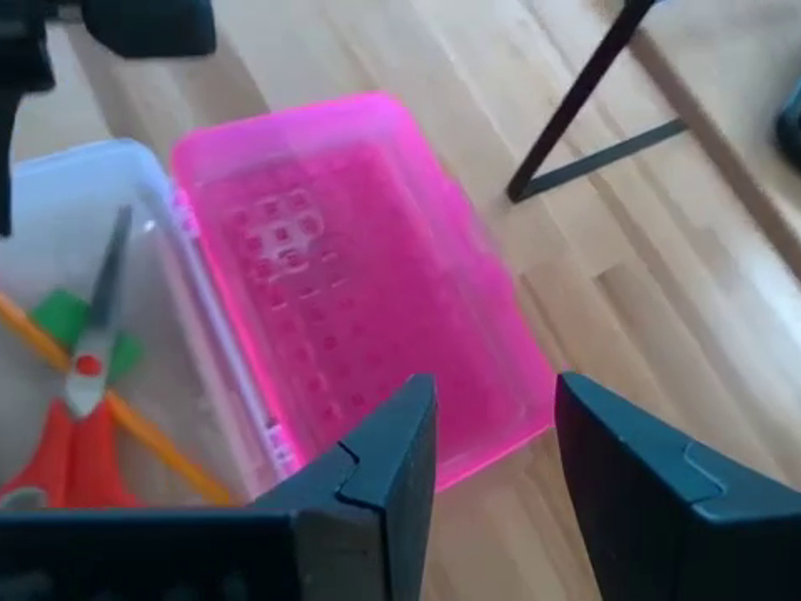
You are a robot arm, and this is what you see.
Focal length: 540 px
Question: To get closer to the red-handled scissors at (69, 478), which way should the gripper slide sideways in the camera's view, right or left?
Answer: left

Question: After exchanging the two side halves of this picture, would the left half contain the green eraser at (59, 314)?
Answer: no

